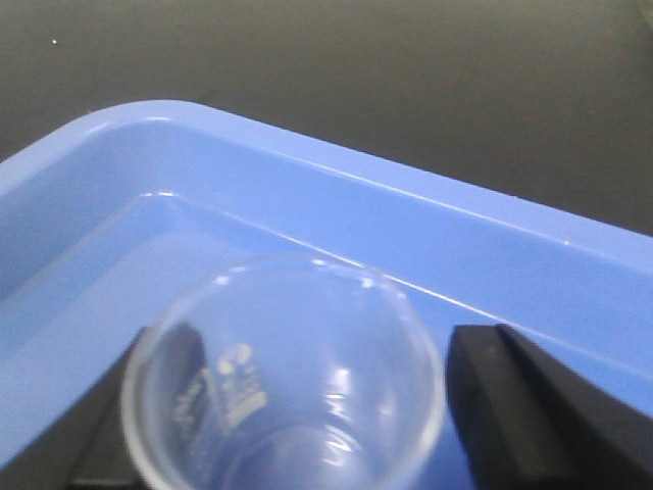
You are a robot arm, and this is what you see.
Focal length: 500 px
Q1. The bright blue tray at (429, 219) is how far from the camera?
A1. 16.7 centimetres.

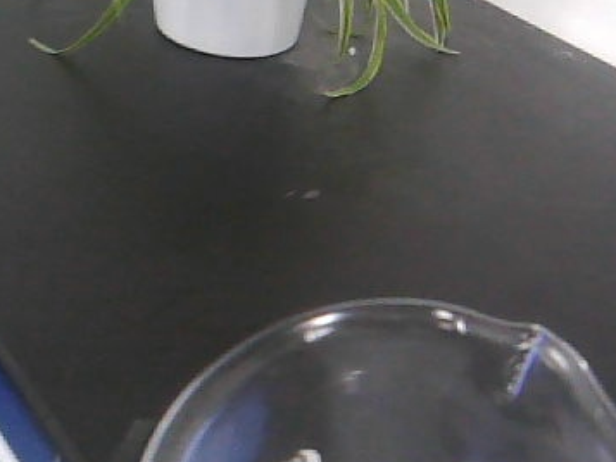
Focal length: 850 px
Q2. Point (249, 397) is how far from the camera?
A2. 10.5 centimetres.

